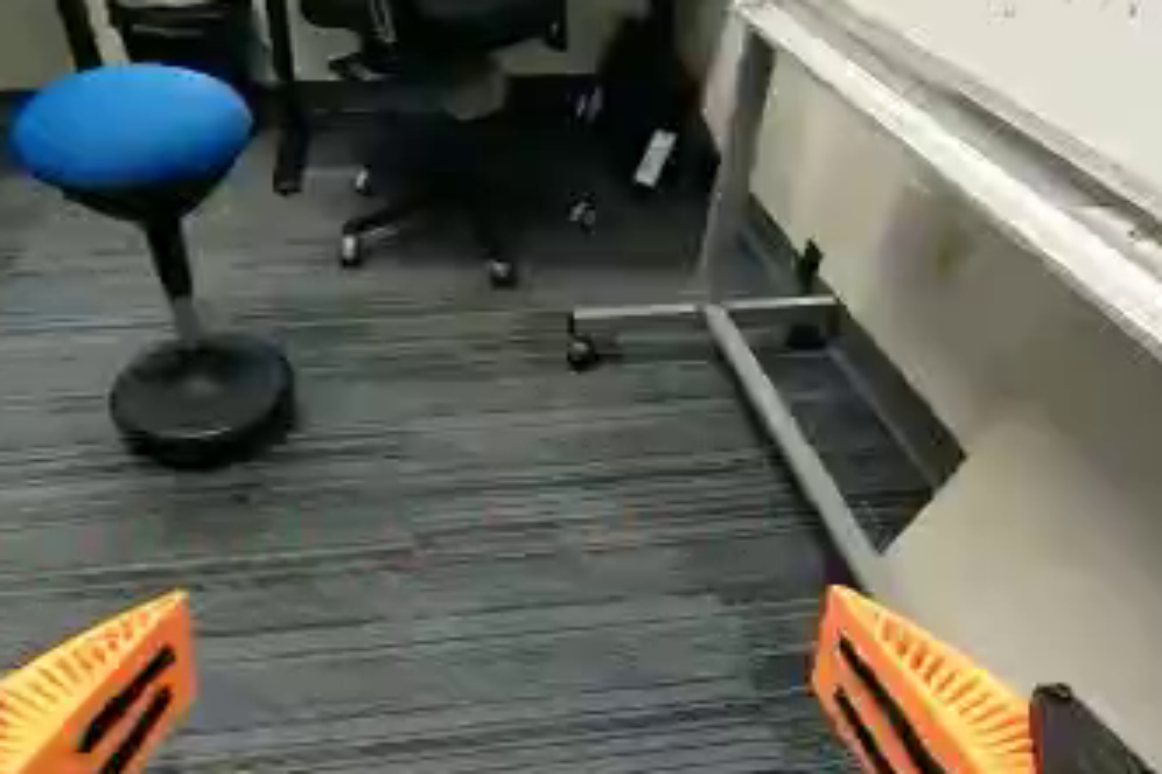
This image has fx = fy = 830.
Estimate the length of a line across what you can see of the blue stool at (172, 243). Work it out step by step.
Physical size ≈ 61.9 cm
Endpoints: (107, 66), (250, 450)
Size in pixels = √((250 - 107)² + (450 - 66)²) = 410 px
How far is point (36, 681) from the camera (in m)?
0.143
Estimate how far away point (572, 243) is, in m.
2.093
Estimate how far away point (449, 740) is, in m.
1.079
